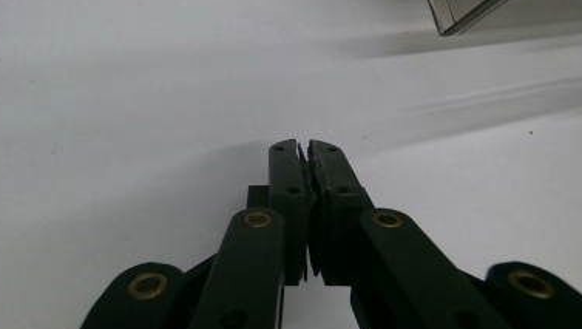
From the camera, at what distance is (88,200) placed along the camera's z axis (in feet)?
0.336

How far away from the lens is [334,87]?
0.137m

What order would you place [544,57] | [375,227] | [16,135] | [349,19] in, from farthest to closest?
[544,57] → [349,19] → [16,135] → [375,227]

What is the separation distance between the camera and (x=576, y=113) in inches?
6.63

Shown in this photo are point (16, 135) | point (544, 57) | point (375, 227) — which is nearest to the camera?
point (375, 227)

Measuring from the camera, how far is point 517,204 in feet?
0.481

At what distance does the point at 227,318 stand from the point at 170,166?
0.236 feet

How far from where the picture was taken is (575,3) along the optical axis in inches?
4.91

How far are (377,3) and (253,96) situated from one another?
3.04 inches

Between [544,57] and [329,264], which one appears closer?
[329,264]

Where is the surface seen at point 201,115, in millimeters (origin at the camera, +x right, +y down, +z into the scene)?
(-32, -18, 119)

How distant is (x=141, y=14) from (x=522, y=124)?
0.563ft

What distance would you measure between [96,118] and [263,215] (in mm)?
72

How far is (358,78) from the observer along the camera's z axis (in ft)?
0.464

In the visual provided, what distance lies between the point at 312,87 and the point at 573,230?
132 millimetres

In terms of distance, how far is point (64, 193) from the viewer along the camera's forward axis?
10.1 cm

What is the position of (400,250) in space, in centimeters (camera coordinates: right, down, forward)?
(2.1, 1.7, 6.5)

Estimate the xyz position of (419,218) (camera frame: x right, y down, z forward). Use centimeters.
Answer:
(5.0, 2.1, 13.2)

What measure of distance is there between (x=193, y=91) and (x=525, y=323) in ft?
0.366

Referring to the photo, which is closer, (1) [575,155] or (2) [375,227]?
(2) [375,227]

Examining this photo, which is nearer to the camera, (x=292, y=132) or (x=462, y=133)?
(x=292, y=132)

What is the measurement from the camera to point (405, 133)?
14.1 centimetres

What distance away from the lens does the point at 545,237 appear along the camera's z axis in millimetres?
146
